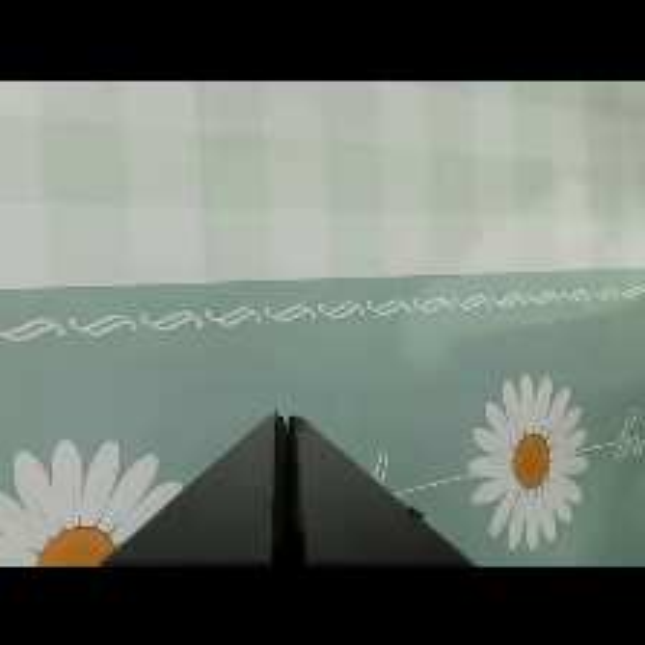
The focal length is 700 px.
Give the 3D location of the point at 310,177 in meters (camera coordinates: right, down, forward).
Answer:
(-0.007, -0.082, 0.393)

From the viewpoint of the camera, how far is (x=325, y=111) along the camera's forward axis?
39.9cm

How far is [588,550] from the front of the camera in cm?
51.6

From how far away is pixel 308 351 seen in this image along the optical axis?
15.34 inches

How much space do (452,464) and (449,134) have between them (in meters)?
0.211

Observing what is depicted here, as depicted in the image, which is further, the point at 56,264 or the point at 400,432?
the point at 400,432

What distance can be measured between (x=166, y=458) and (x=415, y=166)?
0.232 meters

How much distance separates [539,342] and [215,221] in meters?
0.254

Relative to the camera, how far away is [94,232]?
1.071 ft

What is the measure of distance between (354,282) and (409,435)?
0.101m

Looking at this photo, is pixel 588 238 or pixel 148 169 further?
pixel 588 238

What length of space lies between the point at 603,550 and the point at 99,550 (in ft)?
1.245

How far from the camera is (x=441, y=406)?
441mm

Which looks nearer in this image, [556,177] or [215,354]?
[215,354]

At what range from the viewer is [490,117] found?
0.471m

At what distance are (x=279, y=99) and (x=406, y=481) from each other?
236mm

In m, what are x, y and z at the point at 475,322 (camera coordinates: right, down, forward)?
(0.100, 0.000, 0.460)

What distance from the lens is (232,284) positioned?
366 millimetres

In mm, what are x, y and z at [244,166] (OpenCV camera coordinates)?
(-42, -83, 370)

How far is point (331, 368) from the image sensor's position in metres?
0.398

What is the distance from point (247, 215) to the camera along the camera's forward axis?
1.217ft
